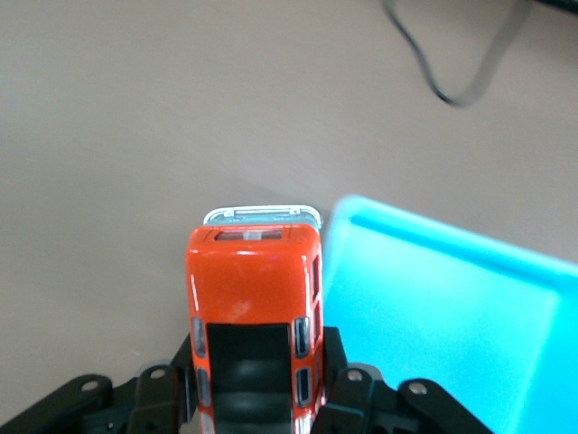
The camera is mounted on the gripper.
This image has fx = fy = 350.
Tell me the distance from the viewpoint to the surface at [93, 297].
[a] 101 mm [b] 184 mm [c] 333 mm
[c]

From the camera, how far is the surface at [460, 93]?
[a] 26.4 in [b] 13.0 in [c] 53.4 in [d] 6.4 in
[b]

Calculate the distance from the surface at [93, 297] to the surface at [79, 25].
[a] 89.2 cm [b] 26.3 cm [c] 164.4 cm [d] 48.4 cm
[b]

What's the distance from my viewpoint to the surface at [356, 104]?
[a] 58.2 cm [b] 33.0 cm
[b]

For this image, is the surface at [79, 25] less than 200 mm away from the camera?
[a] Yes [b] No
[b]

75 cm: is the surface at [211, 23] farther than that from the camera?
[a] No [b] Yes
[a]

